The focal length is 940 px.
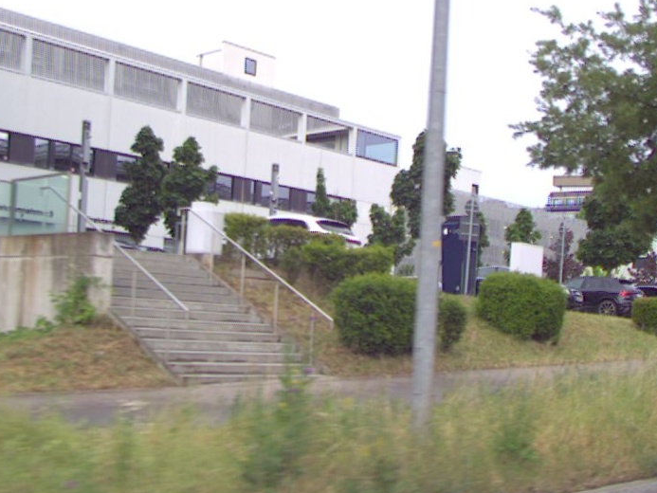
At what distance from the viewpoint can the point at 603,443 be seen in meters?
9.16

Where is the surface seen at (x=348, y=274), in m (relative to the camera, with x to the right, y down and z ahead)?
(0.38, 0.56, 19.55)

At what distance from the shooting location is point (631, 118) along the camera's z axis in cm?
1216

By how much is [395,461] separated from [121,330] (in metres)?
8.06

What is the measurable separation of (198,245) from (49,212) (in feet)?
104

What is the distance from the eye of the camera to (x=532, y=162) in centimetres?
1478

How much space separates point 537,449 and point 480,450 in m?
0.67

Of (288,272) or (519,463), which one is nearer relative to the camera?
(519,463)

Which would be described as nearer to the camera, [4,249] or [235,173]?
[4,249]

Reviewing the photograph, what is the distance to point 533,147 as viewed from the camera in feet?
47.4

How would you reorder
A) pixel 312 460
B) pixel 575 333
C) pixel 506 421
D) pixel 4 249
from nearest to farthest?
pixel 312 460, pixel 506 421, pixel 4 249, pixel 575 333

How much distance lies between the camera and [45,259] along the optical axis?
15537 millimetres

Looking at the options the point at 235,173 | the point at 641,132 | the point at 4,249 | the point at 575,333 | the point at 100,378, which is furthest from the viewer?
the point at 235,173

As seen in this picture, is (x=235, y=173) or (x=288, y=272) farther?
(x=235, y=173)

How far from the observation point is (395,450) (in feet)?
23.0

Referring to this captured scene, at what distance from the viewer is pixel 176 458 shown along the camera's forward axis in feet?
20.6

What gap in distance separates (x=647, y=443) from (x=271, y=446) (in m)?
4.92

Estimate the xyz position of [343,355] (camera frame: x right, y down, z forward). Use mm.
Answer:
(245, 1840, 16425)

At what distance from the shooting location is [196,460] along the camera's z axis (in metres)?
6.57

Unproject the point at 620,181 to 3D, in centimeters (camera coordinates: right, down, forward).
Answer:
(443, -94, 1472)

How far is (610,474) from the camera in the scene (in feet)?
27.6

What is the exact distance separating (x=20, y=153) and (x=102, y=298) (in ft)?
115

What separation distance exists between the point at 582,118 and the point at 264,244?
8.58 meters
